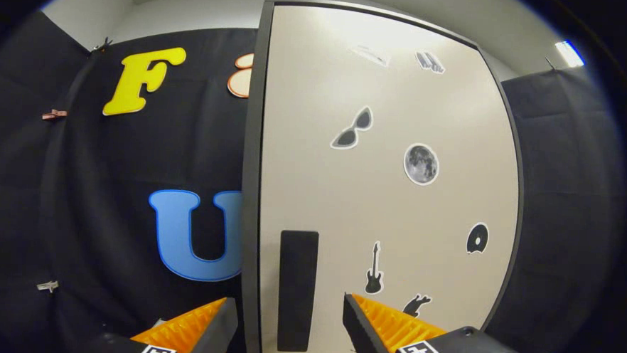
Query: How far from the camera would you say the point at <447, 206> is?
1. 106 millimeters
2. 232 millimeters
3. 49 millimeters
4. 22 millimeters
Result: 2
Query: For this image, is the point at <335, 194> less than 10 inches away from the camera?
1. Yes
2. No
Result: 1
